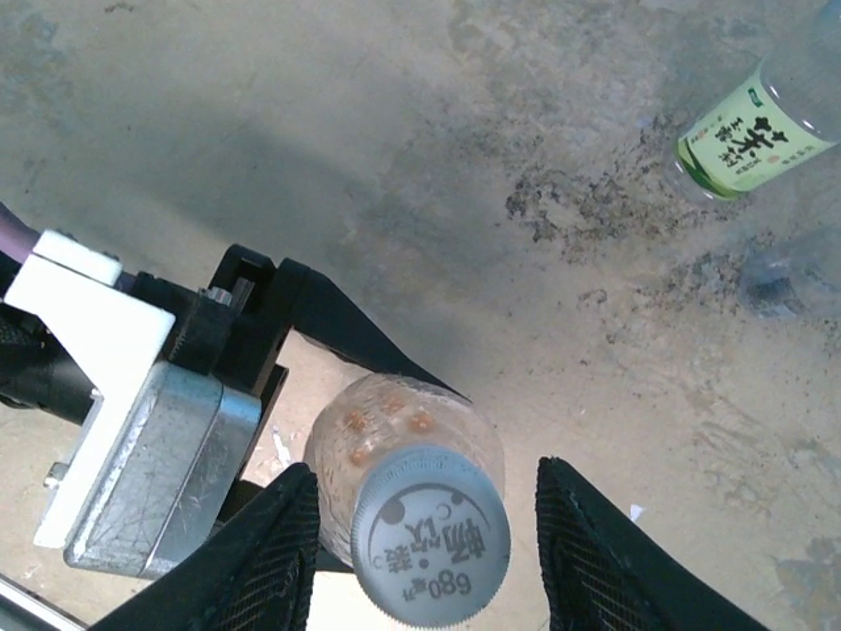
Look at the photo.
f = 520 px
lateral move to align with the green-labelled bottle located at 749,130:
18.2 centimetres right
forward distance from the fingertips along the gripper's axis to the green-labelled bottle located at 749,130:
23.8 centimetres
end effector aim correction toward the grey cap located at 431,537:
0.1 centimetres right and 1.0 centimetres down
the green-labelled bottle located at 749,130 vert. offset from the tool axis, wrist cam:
3.0 centimetres up
